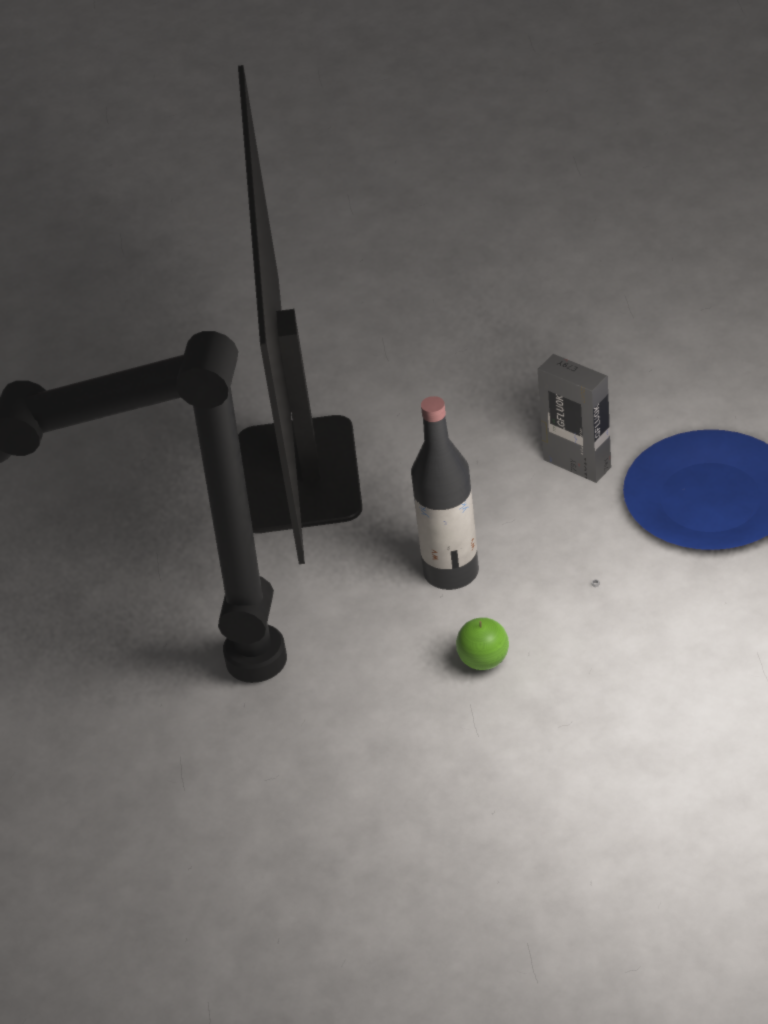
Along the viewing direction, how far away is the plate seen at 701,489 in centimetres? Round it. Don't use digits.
three hundred sixteen centimetres
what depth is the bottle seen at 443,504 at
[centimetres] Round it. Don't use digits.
two hundred ninety-six centimetres
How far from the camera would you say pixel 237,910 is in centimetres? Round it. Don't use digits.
two hundred seventy-three centimetres
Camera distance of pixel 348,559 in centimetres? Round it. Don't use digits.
three hundred fourteen centimetres
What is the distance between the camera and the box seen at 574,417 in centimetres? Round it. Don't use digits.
three hundred thirteen centimetres
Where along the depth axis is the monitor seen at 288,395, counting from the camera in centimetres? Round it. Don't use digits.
three hundred thirteen centimetres
